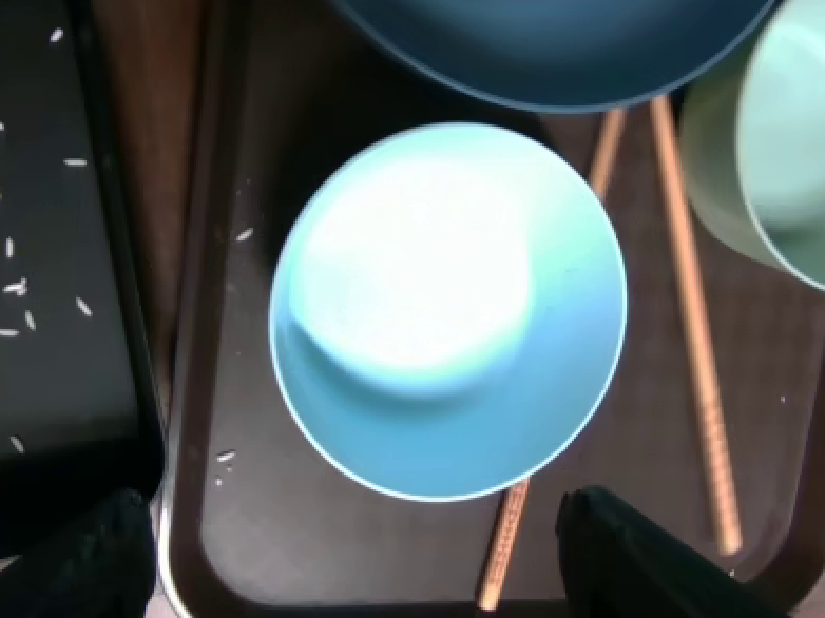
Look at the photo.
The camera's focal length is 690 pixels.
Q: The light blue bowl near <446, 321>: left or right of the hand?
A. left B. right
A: B
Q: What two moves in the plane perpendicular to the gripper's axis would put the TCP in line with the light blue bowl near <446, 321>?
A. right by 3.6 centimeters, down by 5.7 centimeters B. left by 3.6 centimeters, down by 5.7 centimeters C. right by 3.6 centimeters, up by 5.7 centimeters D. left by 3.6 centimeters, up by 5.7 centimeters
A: A
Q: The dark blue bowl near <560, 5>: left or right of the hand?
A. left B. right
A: B
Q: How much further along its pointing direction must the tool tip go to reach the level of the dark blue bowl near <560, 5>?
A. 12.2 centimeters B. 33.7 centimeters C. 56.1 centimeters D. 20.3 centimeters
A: D
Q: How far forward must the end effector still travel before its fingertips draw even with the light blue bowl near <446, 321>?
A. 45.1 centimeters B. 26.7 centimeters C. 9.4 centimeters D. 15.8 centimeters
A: D
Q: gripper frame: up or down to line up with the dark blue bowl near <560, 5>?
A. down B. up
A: B
